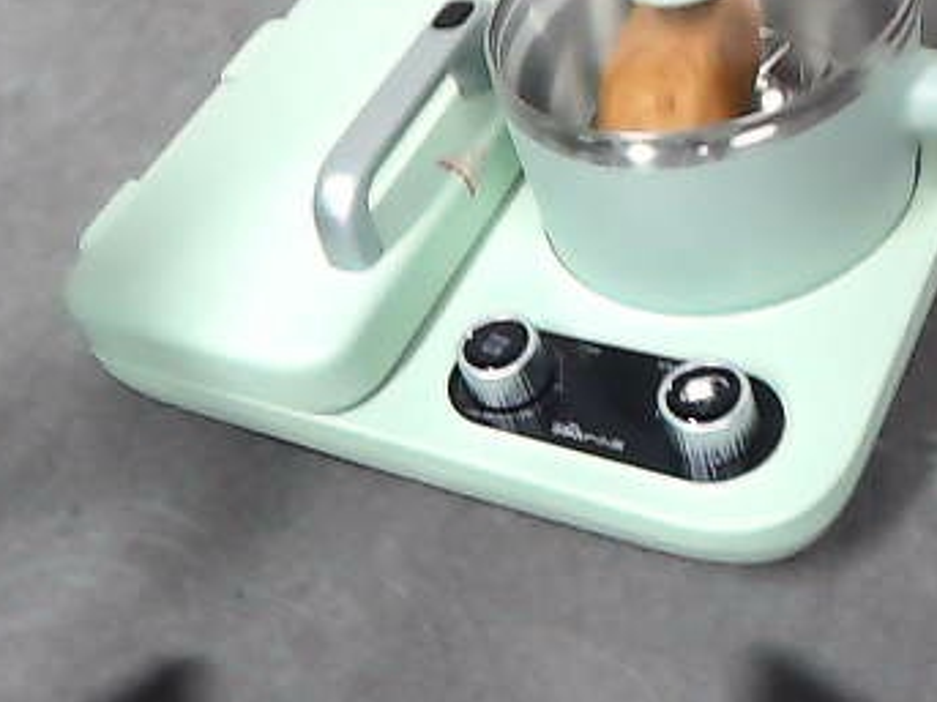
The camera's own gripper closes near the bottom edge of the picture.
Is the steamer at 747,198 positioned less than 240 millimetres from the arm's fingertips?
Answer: nope
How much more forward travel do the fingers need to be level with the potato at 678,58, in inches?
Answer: 14.3 inches
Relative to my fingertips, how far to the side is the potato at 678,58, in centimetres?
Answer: right 7.8 centimetres
